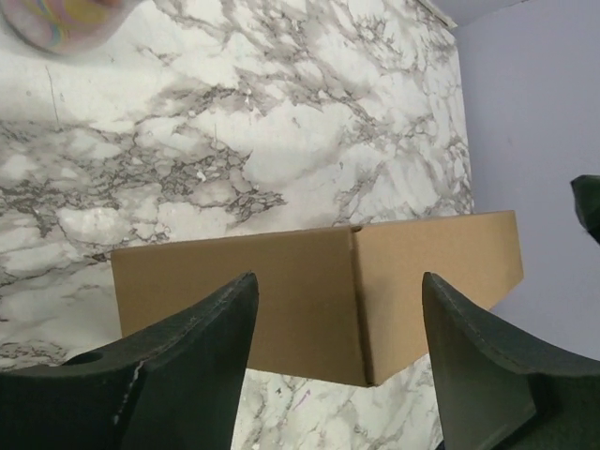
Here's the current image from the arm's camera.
What left-right shift would put the TCP in line with the bottle in m? Digits only. Positive means left.
Answer: +0.141
Measure how far the box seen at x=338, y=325 is from the gripper's fingertips. Use m. Digits only.
Answer: 0.019
how far do the fingers have to go forward to get to the bottle
Use m. Digits only.
Answer: 0.130
